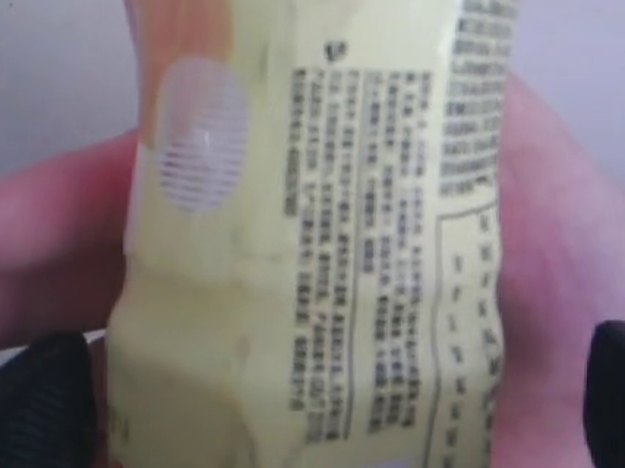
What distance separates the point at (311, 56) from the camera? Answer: 0.078 m
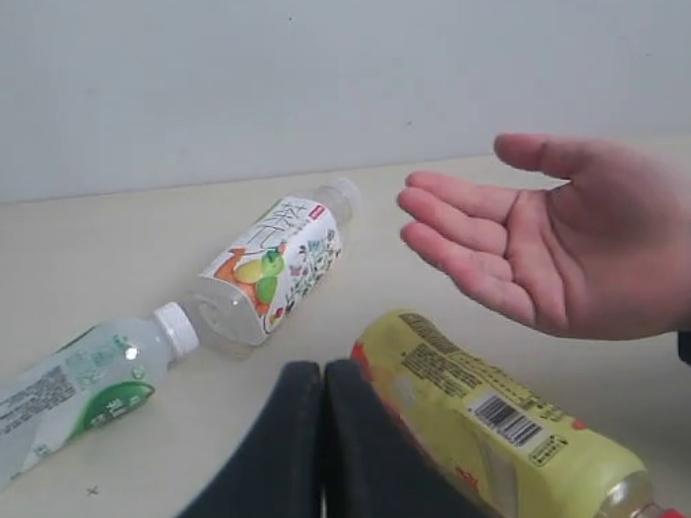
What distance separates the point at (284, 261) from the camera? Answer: 0.505 m
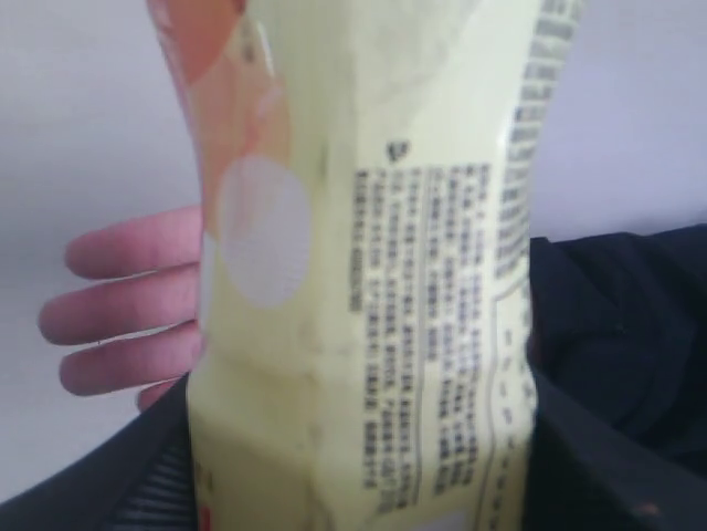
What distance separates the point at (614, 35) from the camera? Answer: 0.335 m
